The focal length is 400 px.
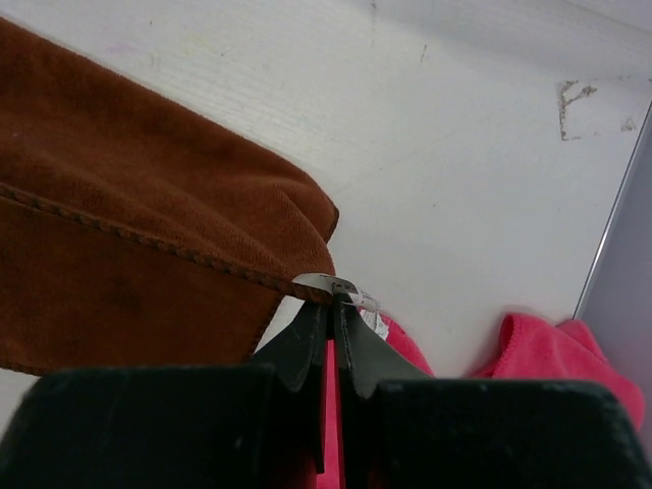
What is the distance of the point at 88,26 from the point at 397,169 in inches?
7.17

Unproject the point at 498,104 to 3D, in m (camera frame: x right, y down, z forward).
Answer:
(0.116, -0.103, 0.281)

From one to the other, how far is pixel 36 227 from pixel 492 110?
284 mm

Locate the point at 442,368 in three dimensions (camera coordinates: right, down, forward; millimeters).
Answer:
(85, 92, 312)

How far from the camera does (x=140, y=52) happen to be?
0.196 m

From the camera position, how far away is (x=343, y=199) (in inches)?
9.92

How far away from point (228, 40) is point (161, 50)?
0.034 m

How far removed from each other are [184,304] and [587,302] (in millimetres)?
344

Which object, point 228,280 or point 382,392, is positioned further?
point 228,280

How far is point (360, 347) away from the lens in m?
0.092

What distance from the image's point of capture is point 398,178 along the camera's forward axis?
0.264 m

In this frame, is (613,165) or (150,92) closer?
(150,92)

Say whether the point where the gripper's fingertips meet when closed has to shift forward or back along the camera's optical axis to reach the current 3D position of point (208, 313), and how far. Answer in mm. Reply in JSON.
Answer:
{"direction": "forward", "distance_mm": 79}

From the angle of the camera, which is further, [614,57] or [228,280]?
[614,57]

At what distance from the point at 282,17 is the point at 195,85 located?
2.40 inches

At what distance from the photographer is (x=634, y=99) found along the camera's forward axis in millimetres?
330

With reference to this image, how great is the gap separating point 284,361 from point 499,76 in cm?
27.2

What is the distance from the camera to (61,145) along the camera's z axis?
19.5cm

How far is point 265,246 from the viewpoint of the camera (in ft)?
0.741

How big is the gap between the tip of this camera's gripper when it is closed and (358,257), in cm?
11.7

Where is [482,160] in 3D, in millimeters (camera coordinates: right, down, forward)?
(106, -65, 286)

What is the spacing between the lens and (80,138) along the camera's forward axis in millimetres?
198

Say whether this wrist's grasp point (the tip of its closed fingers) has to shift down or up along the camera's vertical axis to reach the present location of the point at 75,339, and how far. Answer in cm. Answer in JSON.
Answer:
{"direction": "down", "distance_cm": 2.9}

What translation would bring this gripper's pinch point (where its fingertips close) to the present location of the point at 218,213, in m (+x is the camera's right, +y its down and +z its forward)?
(-0.062, -0.039, 0.072)

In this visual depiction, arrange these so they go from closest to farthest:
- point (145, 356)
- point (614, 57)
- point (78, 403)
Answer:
point (78, 403), point (145, 356), point (614, 57)

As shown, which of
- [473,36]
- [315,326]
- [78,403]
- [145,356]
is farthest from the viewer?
[473,36]

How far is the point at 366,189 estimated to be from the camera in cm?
25.6
